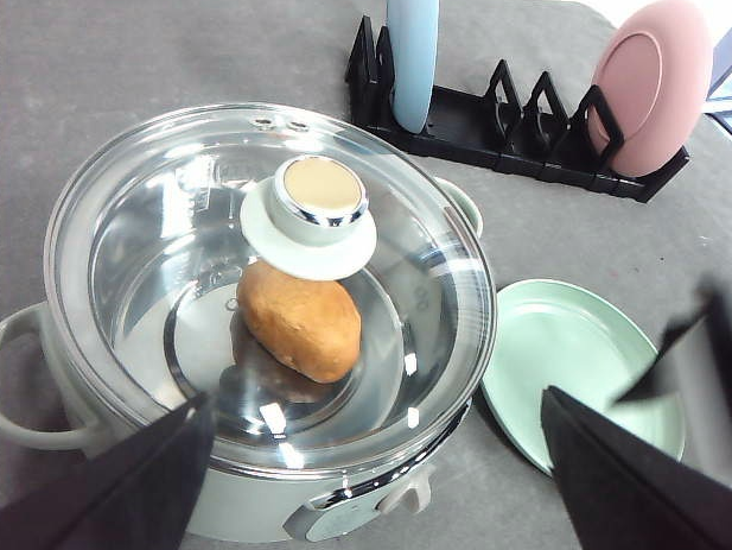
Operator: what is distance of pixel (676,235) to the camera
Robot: Around 26.8 inches
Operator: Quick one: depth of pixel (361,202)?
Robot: Around 10.5 inches
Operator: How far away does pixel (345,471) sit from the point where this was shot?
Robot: Around 9.7 inches
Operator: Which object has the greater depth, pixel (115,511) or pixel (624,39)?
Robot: Pixel (624,39)
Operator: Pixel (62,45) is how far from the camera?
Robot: Around 21.7 inches
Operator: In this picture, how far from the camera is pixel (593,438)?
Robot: Around 3.9 inches
